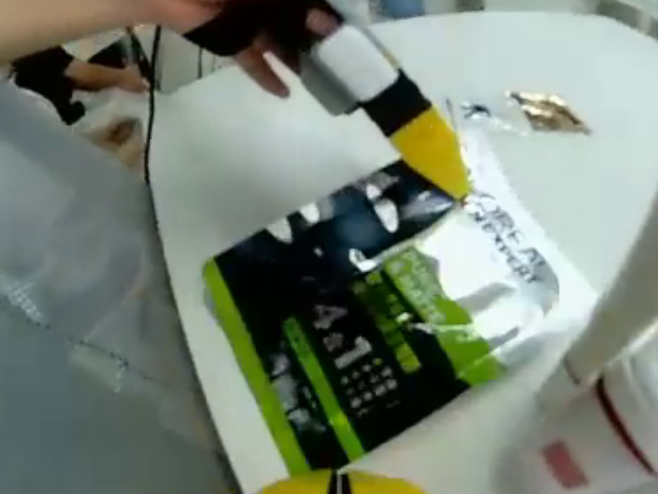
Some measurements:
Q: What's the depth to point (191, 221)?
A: 231 millimetres from the camera.
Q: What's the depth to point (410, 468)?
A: 114 millimetres from the camera.
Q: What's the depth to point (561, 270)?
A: 158 millimetres from the camera.
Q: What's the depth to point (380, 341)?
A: 147 millimetres from the camera.
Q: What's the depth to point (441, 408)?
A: 128 millimetres from the camera.
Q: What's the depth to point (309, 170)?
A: 245 millimetres from the camera.
